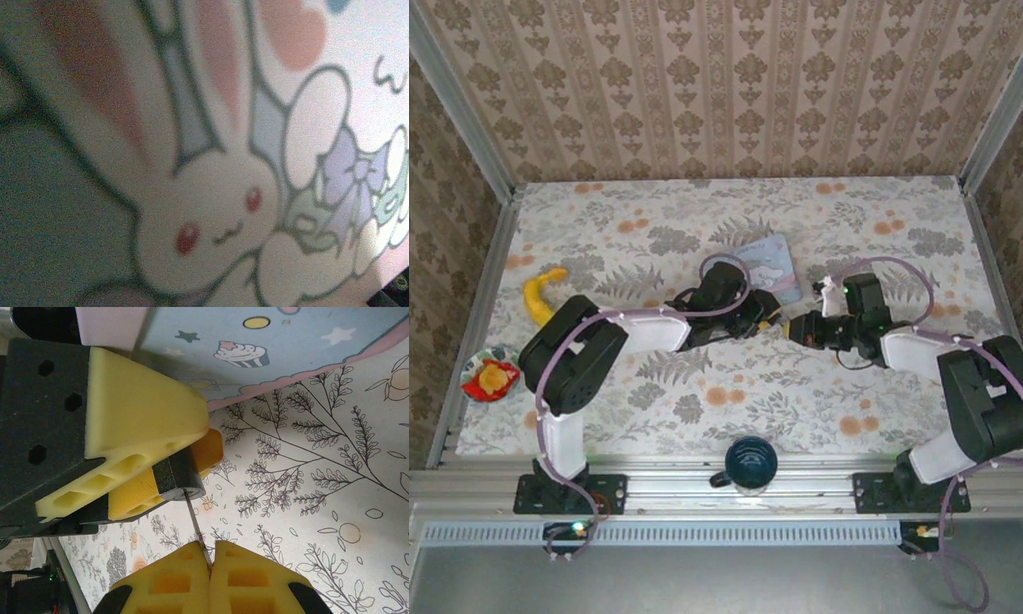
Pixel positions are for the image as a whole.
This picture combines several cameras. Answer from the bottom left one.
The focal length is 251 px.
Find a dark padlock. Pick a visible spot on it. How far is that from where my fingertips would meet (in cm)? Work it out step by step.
Where the fingertips would meet: pixel (209, 555), depth ≈ 9.3 cm
Dark padlock: pixel (178, 481), depth ≈ 9.3 cm
Ahead = object depth − fingertip depth = 9.3 − 9.3 = 0.0 cm
Right of the fingertips ≈ -1.2 cm
Down from the fingertips ≈ -2.8 cm
Distance = √(ahead² + right² + down²) = √(0.0² + (-1.2)² + (-2.8)²) = 3.0 cm
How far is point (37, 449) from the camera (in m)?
0.067
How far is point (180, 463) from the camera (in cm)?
9.5
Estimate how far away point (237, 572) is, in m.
0.071
